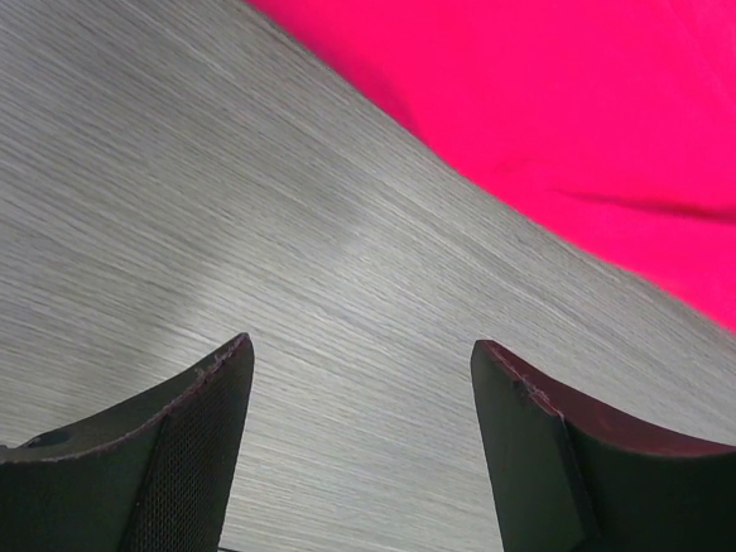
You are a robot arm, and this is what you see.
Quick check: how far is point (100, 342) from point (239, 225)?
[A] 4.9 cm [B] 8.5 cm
[B] 8.5 cm
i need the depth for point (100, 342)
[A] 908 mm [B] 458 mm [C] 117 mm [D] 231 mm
[D] 231 mm
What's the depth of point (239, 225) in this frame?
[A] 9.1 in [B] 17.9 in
[A] 9.1 in
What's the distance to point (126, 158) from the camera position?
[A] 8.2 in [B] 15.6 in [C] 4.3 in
[A] 8.2 in
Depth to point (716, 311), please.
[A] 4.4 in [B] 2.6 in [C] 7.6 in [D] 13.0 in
[D] 13.0 in
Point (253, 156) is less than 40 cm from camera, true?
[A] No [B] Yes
[B] Yes
